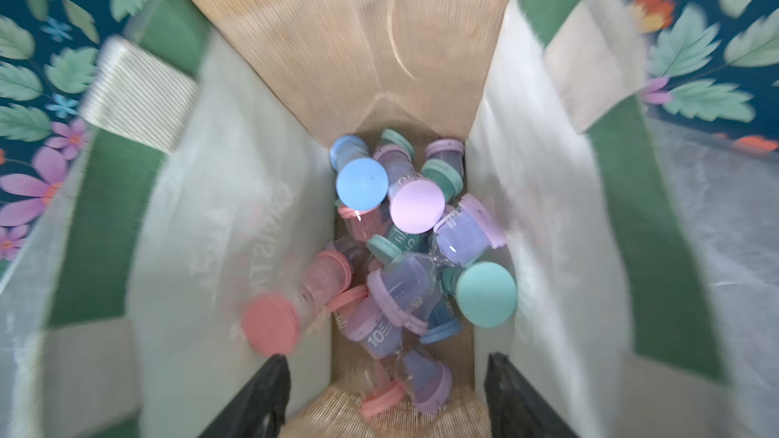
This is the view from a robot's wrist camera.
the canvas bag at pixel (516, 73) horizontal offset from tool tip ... Right by 7.5 cm
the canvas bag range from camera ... 16.1 cm
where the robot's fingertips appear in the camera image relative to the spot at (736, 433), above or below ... Above
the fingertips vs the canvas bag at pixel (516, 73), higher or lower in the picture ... Lower
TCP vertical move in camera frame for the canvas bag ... Up
